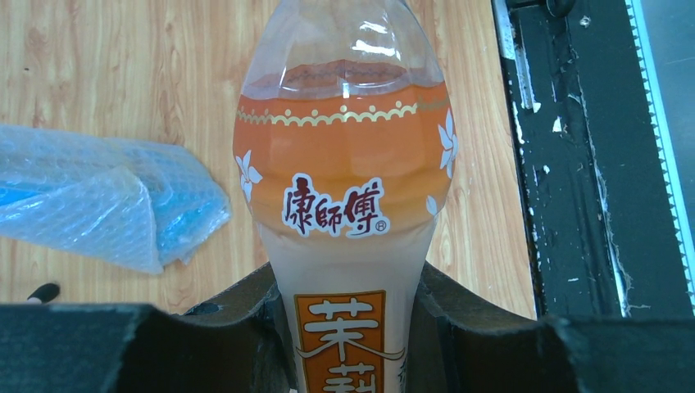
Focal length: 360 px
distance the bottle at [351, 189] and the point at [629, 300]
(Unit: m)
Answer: 0.354
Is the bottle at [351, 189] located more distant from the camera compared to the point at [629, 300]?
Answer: no
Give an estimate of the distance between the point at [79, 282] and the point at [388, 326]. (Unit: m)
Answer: 0.465
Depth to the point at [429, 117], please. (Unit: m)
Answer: 0.073
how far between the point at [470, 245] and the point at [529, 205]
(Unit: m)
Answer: 0.067
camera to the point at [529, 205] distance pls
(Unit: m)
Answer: 0.334
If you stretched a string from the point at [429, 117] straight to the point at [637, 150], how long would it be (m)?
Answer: 0.349
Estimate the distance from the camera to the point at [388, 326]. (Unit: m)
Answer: 0.084
